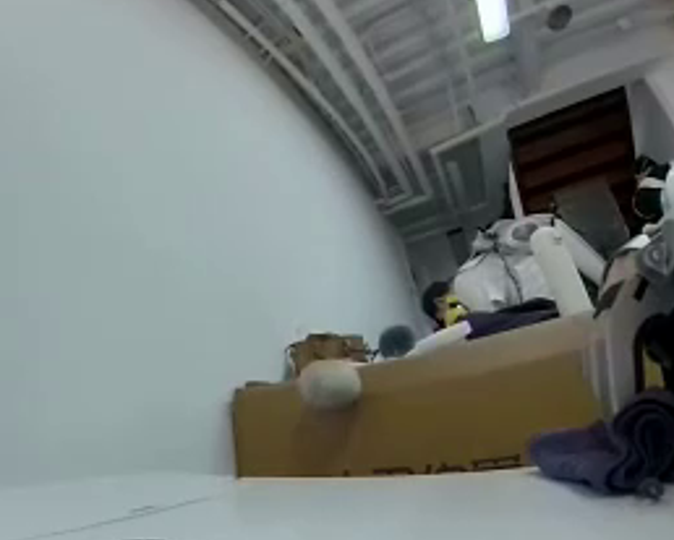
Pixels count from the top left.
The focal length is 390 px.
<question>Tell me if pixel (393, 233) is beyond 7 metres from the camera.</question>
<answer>nope</answer>
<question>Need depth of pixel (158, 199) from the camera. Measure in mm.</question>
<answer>880 millimetres</answer>
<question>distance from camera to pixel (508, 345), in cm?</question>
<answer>68.4 centimetres</answer>
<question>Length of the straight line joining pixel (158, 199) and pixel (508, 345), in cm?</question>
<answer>77.1 centimetres</answer>
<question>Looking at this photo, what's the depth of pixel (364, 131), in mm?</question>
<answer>3560 millimetres</answer>
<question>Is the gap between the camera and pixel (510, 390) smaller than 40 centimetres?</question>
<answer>nope</answer>
